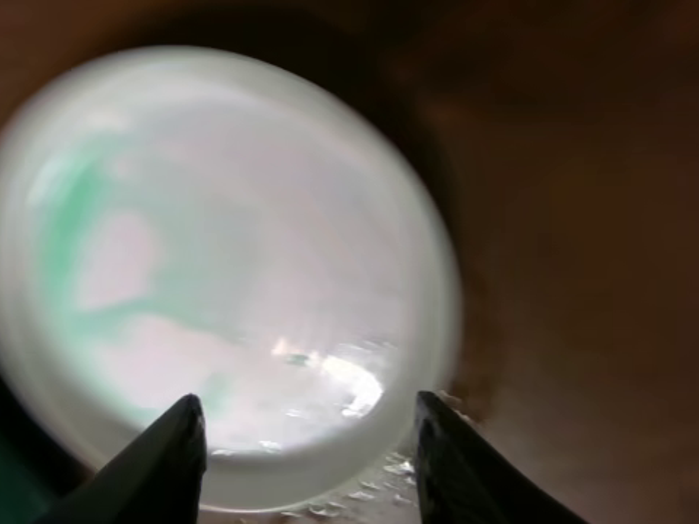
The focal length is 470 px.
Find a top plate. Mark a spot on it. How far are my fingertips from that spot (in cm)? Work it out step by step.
Where the fingertips would meet: at (299, 433), depth ≈ 9.5 cm
Top plate: at (210, 248), depth ≈ 19.5 cm
Ahead = object depth - fingertip depth = 19.5 - 9.5 = 10.0 cm
Right of the fingertips ≈ -3.7 cm
Down from the fingertips ≈ -4.0 cm
Total distance = √(ahead² + right² + down²) = √(10.0² + (-3.7)² + (-4.0)²) = 11.4 cm
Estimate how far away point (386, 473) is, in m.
0.215
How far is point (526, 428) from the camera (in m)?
0.202
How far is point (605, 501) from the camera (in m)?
0.204
